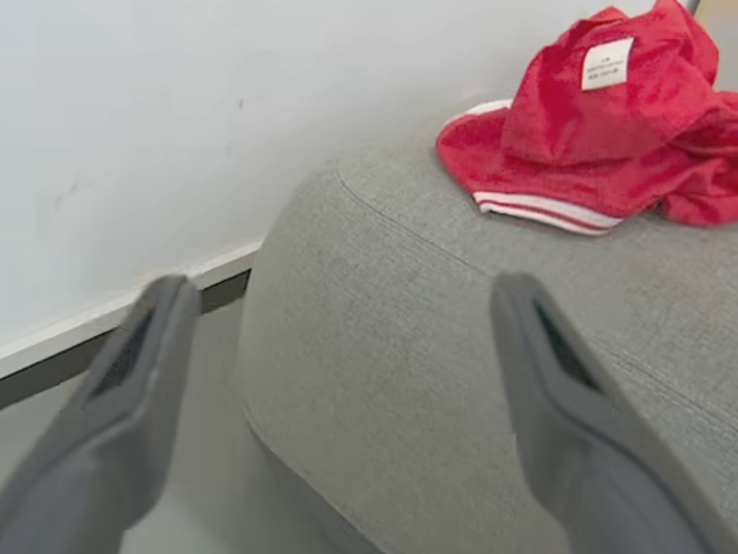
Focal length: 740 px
range to the spot at <279, 415>: 55.2 centimeters
real distance the spot at <293, 305> to the spot at <24, 367>: 30.6 centimeters
range to the spot at <570, 192>: 43.6 centimeters
